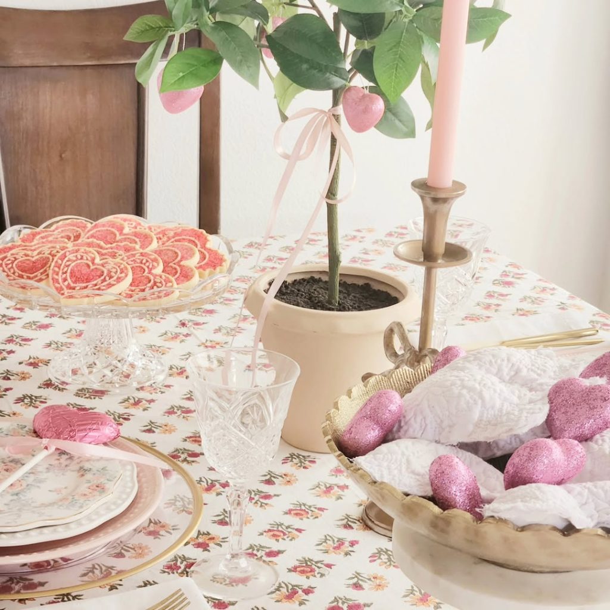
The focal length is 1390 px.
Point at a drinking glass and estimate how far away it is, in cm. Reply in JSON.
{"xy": [239, 449], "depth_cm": 96.3}
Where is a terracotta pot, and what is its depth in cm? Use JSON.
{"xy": [328, 345], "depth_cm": 112.5}
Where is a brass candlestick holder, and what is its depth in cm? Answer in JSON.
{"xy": [430, 261], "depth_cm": 98.4}
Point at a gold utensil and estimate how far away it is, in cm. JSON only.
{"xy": [552, 337], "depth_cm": 129.9}
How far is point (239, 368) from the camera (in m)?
1.010
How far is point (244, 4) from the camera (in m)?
1.094
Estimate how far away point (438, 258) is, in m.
0.987
